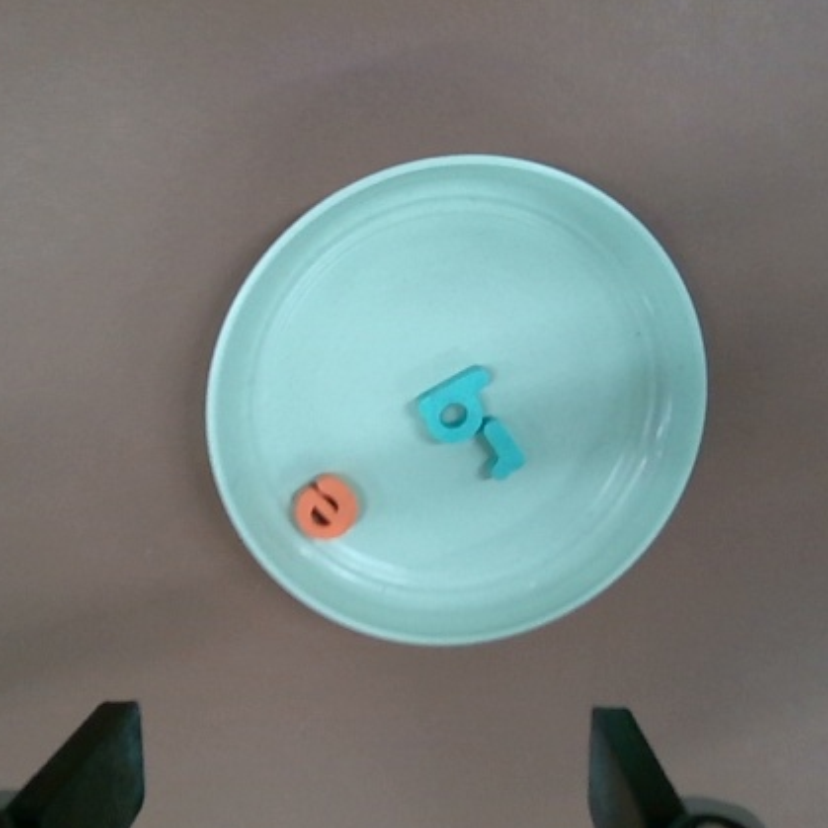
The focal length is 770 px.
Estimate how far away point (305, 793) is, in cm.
37.6
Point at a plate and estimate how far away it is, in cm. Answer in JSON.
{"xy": [443, 265], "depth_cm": 30.1}
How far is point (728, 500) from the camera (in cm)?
35.7
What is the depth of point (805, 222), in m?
0.32
